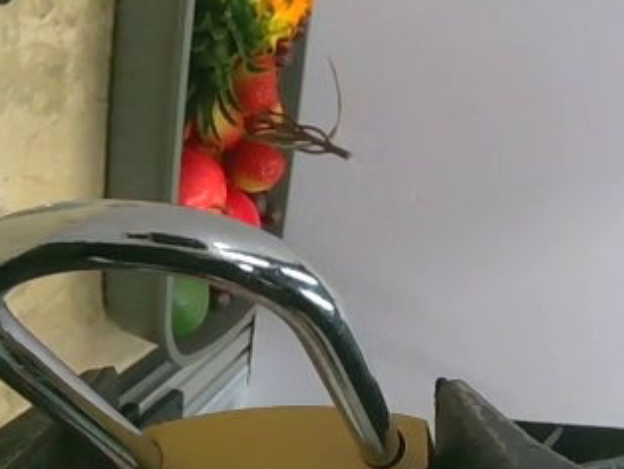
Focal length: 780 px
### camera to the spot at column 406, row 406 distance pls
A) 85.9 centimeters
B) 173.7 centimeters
A) 85.9 centimeters

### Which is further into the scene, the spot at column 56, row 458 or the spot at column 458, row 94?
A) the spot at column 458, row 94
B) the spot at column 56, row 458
A) the spot at column 458, row 94

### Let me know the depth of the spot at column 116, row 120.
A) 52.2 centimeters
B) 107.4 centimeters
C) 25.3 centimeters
A) 52.2 centimeters

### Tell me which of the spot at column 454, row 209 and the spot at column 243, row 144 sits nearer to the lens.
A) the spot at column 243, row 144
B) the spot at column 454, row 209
A) the spot at column 243, row 144

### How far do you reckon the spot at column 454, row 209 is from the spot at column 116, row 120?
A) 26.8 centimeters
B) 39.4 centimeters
B) 39.4 centimeters

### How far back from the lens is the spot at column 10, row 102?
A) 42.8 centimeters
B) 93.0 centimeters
A) 42.8 centimeters

